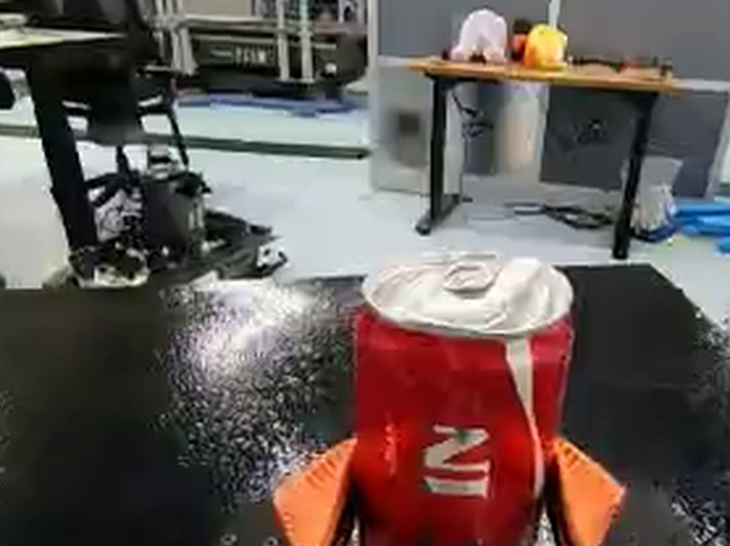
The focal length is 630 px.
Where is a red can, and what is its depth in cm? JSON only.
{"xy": [463, 337], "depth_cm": 15.1}
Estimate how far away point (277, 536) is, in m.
0.148
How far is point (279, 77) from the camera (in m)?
5.118
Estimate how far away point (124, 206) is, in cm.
239.4
